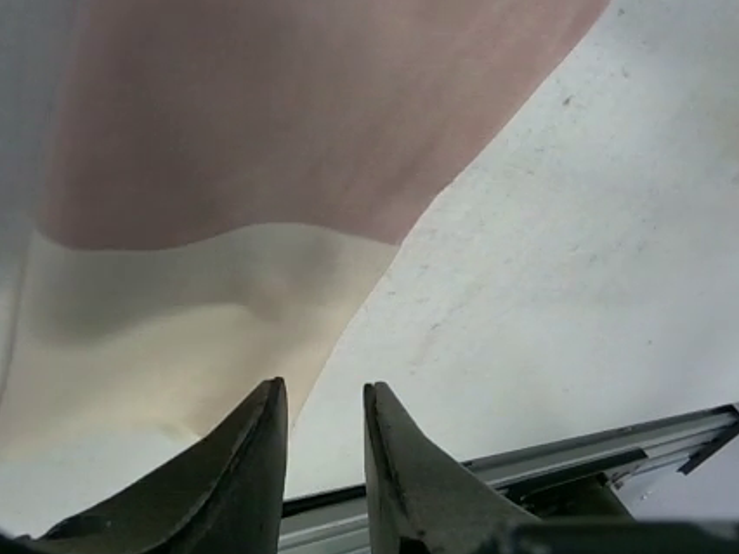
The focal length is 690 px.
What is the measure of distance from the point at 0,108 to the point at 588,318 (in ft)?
0.850

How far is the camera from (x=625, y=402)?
446 millimetres

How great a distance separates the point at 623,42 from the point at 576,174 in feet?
0.149

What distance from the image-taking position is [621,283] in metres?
0.302

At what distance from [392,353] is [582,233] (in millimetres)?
81

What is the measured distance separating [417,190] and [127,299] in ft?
0.253

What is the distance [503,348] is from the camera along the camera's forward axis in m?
0.288

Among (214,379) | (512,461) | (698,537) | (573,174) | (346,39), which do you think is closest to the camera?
(698,537)

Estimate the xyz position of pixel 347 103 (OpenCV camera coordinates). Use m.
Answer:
(-0.005, -0.037, 0.147)

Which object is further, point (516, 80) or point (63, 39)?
point (516, 80)

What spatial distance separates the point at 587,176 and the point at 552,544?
0.668ft

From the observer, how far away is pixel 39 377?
6.32 inches

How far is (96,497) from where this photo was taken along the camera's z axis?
0.692 ft

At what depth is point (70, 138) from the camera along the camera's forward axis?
0.121 m

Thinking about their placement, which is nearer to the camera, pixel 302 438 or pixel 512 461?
pixel 302 438

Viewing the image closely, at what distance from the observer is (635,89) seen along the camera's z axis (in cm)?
20.1

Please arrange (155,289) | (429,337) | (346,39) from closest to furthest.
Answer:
(346,39) → (155,289) → (429,337)

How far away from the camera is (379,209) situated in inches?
6.95

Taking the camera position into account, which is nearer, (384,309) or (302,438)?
(384,309)

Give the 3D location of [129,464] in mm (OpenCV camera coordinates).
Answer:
(-75, 58, 207)

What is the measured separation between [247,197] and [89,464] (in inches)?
4.07

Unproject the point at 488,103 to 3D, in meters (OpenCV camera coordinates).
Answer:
(0.029, -0.042, 0.170)

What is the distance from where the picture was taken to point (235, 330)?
184mm
